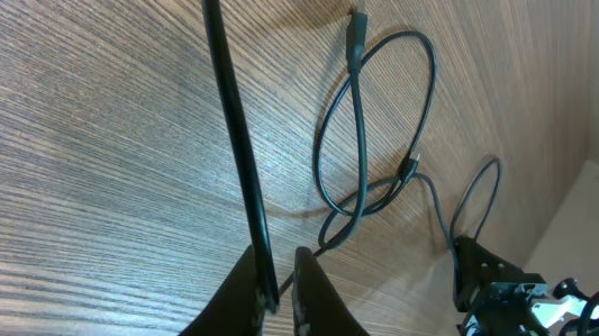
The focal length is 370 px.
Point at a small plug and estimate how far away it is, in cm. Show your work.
Location: (359, 17)
Edges: (352, 73), (359, 1)
Size in the image = sqrt((359 - 352)^2 + (73 - 1)^2) = 72 px
Actual size: about 4.4 cm
Depth = focal length * actual size / size in the image = 370 * 4.4 / 72 = 22.6 cm
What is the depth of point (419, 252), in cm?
41.8
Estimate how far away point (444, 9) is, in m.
0.276
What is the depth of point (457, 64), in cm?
31.9
